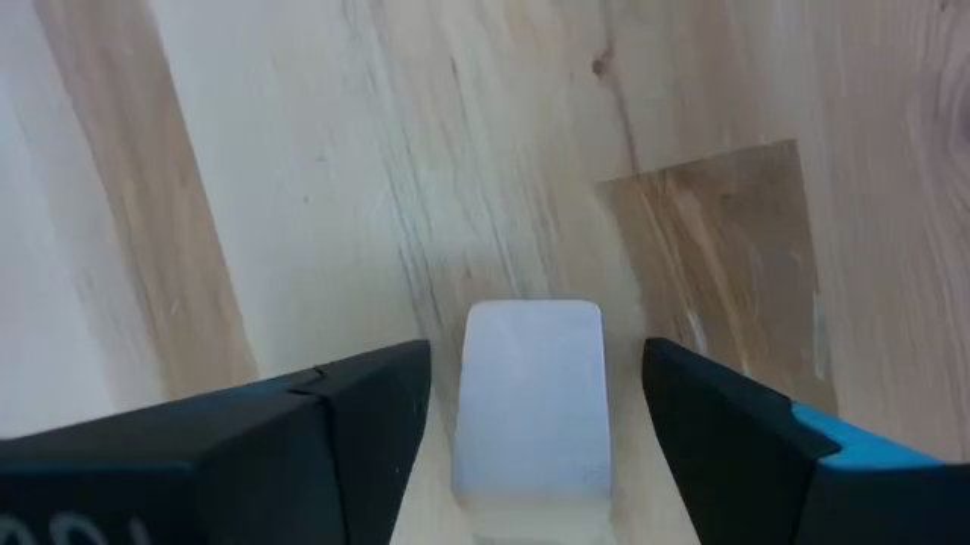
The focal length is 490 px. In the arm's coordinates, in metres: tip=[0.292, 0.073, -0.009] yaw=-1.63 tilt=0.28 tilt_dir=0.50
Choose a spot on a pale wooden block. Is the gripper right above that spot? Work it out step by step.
Pale wooden block: at (532, 397)
Spot straight below the gripper: (535, 363)
Error right in the image ≈ 0.001 m
Error up in the image ≈ -0.002 m
Image right, in the arm's axes = (cos(yaw), sin(yaw)) = (cos(-1.63), sin(-1.63)) = (-0.059, -0.998)
Image up, in the arm's axes = (-sin(yaw), cos(yaw)) = (0.998, -0.059)
Move = error right · image right + error up · image up = 0.001 · (-0.059, -0.998) + (-0.002) · (0.998, -0.059) = (-0.002, -0.001) m
Goal = tip + move = (0.292, 0.073) + (-0.002, -0.001) = (0.290, 0.072) m
Distance to move = √((-0.002)² + (-0.001)²) = 0.002 m
Lined up (within 0.02 m)? 0.002 < 0.02, so yes
